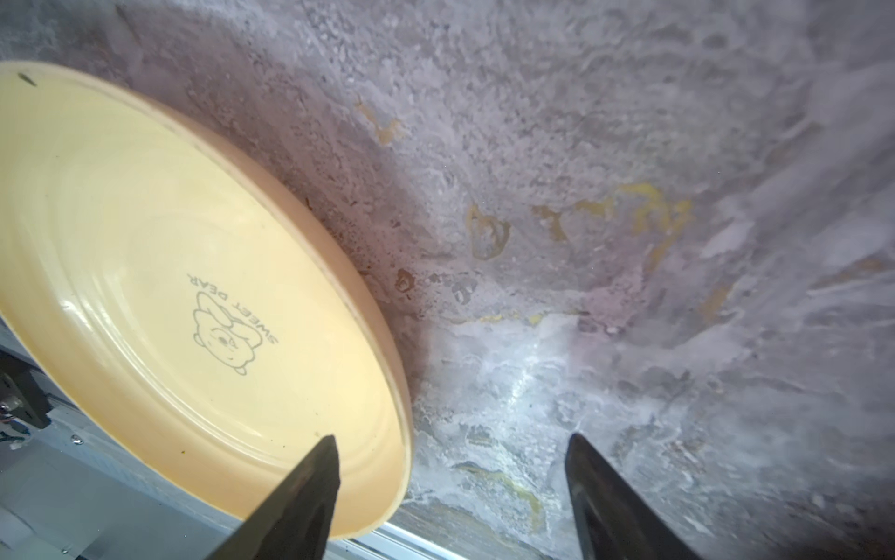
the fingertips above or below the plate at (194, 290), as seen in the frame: Below.
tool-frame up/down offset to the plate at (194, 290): Up 1.9 cm.
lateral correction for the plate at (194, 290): Left 11.0 cm.
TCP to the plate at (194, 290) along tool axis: 5.9 cm.
